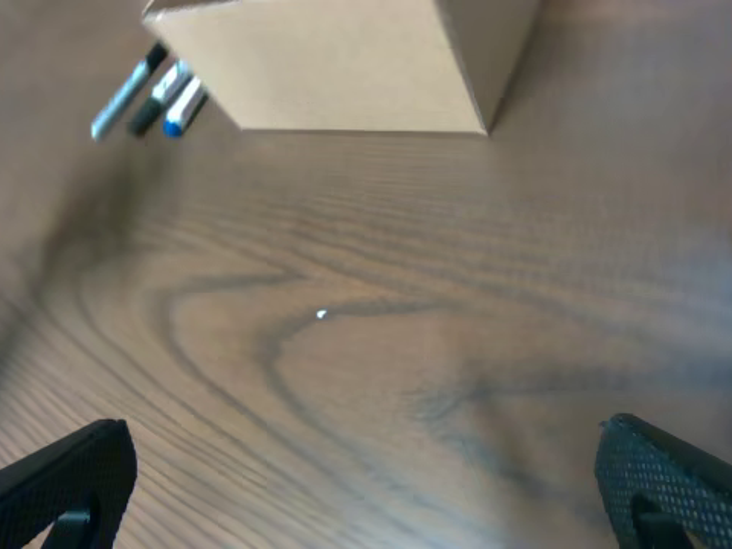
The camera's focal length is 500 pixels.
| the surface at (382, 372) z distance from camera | 8.8 inches |
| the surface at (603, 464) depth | 3.7 inches |
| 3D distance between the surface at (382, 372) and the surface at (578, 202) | 4.6 inches |
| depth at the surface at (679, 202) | 7.9 inches |
